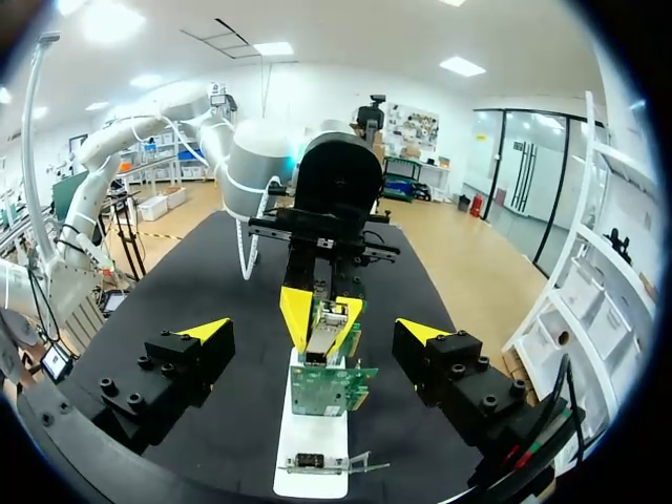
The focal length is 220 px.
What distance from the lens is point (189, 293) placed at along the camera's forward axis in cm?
38.3

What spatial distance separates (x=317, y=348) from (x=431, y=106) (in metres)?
5.01

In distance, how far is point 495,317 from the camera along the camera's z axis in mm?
1323

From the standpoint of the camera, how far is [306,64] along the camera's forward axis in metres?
3.28

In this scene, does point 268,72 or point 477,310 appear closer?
point 477,310

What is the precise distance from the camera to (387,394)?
9.73 inches

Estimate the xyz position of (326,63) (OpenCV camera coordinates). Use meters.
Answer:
(0.088, -3.523, 3.249)

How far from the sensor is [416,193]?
3.93 m

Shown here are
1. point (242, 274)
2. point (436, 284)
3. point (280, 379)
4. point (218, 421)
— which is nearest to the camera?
point (218, 421)

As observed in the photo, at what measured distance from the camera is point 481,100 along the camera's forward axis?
3.18 metres

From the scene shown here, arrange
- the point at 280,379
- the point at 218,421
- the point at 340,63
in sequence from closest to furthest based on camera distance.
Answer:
the point at 218,421
the point at 280,379
the point at 340,63

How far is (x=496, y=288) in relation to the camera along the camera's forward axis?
1656 millimetres

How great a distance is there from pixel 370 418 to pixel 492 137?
5.10 metres

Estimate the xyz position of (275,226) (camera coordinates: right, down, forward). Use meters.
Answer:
(-0.040, -0.016, 0.189)

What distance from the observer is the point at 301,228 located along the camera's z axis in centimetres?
19.1

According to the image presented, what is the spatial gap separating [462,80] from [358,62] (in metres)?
2.31

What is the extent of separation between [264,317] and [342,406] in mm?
222

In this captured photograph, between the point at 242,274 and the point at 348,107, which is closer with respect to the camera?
the point at 242,274

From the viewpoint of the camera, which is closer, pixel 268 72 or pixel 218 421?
pixel 218 421

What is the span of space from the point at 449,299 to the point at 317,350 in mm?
1779

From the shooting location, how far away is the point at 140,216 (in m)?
2.40

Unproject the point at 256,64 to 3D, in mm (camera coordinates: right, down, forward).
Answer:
(-1321, -3675, 3268)

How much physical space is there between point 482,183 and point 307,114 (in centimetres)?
389.2
